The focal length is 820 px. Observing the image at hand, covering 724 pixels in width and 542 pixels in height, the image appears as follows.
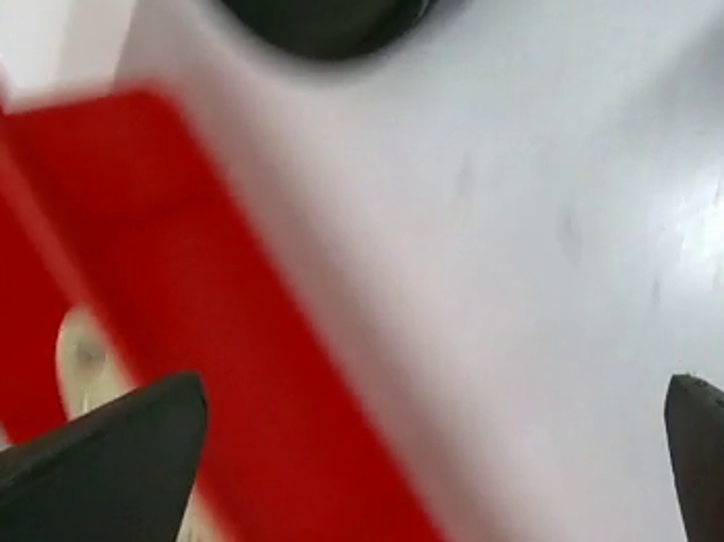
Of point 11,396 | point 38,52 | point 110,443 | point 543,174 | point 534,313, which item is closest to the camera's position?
point 110,443

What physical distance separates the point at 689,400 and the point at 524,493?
0.15 meters

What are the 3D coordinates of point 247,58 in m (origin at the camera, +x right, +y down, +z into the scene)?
(-0.040, -0.075, 0.298)

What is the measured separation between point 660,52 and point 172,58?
22.3cm

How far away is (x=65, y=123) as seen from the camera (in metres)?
0.31

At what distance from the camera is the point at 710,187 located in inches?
6.75

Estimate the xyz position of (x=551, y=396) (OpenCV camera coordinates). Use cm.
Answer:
(5.7, 3.7, 23.7)

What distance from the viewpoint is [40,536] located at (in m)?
0.10

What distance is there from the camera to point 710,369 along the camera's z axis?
0.618 ft

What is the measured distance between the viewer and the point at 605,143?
0.622 ft

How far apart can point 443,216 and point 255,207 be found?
10.9cm

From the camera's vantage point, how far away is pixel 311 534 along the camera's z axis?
28.5 centimetres

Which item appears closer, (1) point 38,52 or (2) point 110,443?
(2) point 110,443

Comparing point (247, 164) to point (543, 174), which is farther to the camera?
point (247, 164)

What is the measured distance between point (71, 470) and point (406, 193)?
6.51 inches

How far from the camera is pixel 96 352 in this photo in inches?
17.05

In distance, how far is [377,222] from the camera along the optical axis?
0.27 m

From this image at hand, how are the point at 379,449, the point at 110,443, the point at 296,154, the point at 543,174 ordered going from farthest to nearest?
the point at 379,449 → the point at 296,154 → the point at 543,174 → the point at 110,443

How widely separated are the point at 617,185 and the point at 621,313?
3.5 centimetres

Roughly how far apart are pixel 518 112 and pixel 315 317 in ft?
0.48

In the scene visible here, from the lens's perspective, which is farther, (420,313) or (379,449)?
(379,449)

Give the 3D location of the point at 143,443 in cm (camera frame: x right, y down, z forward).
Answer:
(-3.3, 2.6, 12.7)

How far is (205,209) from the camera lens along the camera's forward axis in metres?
0.32
